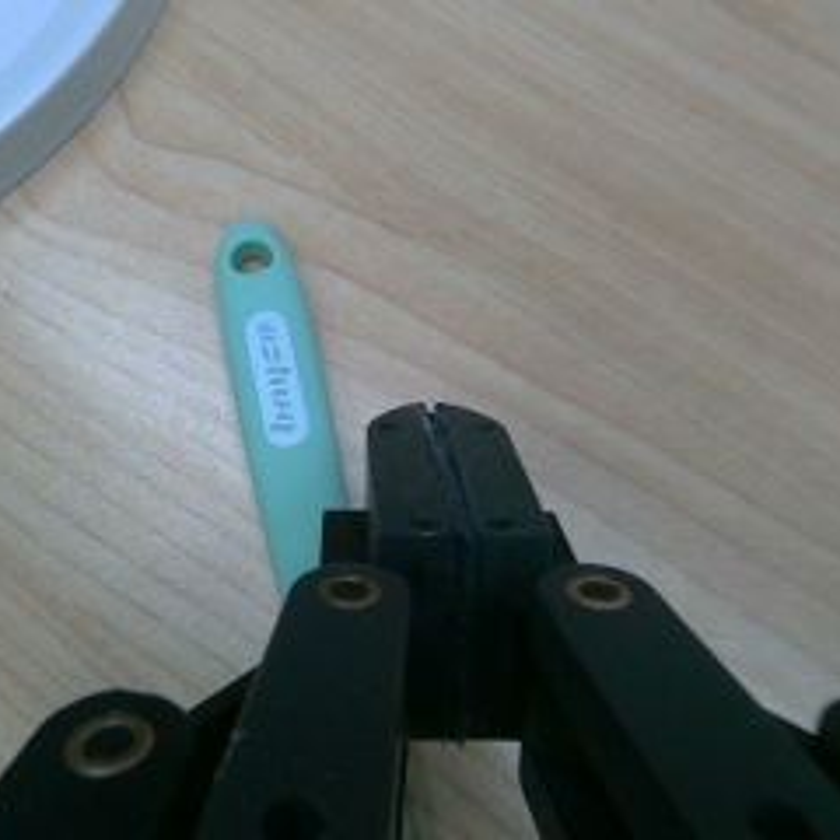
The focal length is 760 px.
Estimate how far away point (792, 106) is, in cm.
15.2
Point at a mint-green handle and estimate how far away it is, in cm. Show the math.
Location: (281, 400)
Opposite edges: (238, 413), (327, 395)
Size in pixels = sqrt((327 - 238)^2 + (413 - 395)^2) = 91 px
True size ≈ 1.5 cm
Distance = focal length * true size / size in pixels = 760 * 1.5 / 91 = 12.5 cm
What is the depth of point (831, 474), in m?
0.123
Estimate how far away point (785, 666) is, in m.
0.112
